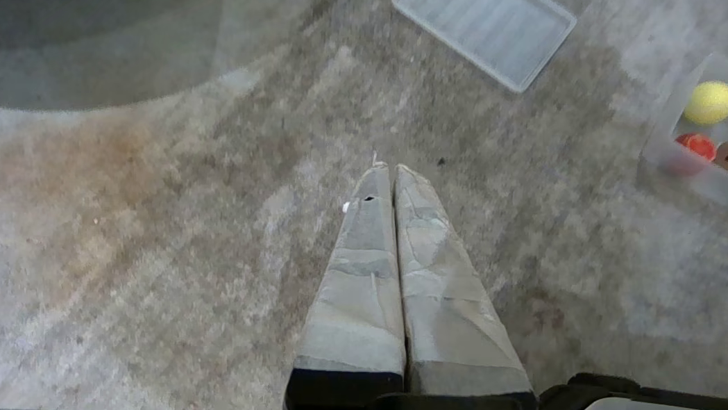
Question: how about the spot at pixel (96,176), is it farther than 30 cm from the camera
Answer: yes

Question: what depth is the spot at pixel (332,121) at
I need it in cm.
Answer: approx. 71.0 cm

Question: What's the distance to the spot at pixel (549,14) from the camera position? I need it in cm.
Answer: approx. 78.5 cm

